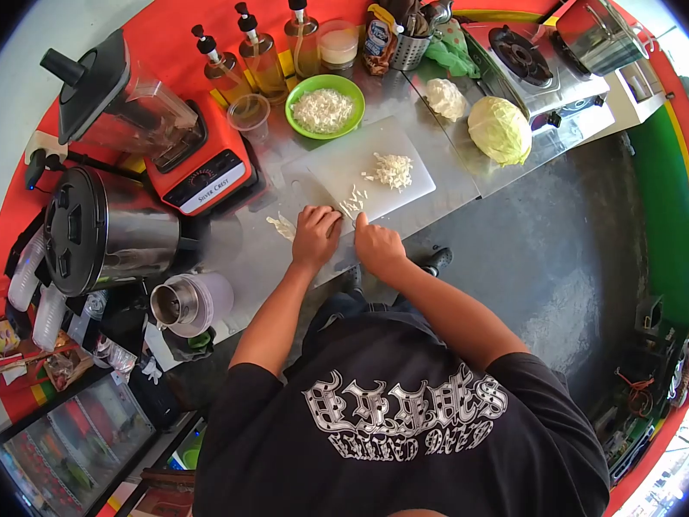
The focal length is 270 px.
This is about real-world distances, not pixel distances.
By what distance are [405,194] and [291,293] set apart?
1.074 feet

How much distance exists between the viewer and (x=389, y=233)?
50.3 centimetres

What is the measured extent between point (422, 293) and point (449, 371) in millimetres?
138

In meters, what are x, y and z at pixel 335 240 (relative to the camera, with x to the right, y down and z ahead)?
(-0.018, -0.038, 0.550)

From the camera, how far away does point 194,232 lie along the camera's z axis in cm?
57.9

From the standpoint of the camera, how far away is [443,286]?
0.395m

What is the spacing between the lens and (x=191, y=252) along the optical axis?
22.48 inches

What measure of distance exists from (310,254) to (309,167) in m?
0.209

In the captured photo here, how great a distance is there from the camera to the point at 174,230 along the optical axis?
0.493 m

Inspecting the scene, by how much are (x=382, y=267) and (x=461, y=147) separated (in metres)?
0.405

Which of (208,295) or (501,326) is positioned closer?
(501,326)

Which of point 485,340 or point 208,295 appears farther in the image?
point 208,295

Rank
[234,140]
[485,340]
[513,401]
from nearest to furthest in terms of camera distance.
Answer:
1. [513,401]
2. [485,340]
3. [234,140]

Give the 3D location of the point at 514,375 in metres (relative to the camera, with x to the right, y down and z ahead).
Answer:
(0.205, 0.141, 0.248)

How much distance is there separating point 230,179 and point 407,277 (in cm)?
39.5

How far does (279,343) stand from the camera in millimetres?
422

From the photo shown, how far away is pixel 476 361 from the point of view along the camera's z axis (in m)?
0.329

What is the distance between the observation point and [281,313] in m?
0.447

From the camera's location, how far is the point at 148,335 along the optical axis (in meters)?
0.603

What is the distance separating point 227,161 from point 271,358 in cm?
36.8

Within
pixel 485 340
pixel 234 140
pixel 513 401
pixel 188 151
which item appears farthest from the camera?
pixel 234 140

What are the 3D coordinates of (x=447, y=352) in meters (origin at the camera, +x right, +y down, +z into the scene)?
(0.159, 0.144, 0.369)
